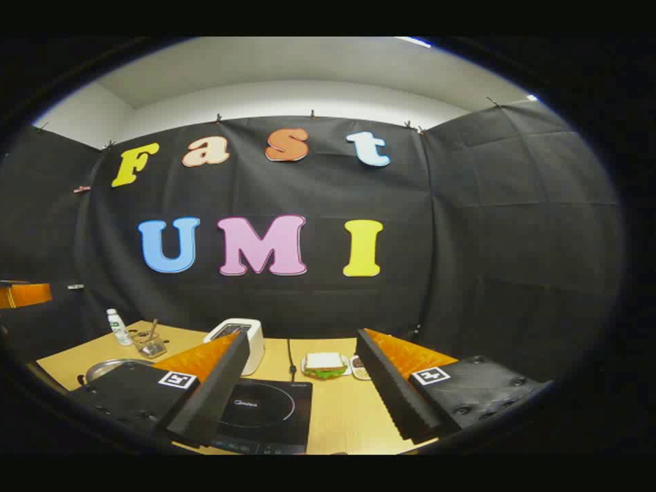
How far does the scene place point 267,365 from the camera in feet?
1.69

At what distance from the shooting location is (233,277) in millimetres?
793

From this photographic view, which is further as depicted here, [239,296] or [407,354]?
[239,296]

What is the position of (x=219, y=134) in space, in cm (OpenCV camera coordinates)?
(-51.3, -66.3, 77.5)

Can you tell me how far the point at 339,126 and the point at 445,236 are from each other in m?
0.77

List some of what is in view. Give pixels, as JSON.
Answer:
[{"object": "sandwich", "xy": [324, 363]}]

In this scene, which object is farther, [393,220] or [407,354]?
[393,220]

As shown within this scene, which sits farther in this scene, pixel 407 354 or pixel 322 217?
pixel 322 217

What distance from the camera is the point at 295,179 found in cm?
82.5

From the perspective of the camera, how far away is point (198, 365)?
2.84 inches

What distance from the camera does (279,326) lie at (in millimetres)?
811

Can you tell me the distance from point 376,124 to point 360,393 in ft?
4.14

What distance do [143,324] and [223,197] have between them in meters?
0.85

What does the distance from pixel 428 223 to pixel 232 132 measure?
107.6 cm

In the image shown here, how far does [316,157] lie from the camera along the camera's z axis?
0.84 metres

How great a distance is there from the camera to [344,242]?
84.2 cm

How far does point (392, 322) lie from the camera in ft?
2.83

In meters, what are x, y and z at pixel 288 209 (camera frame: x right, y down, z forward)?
(-0.155, -0.170, 0.820)
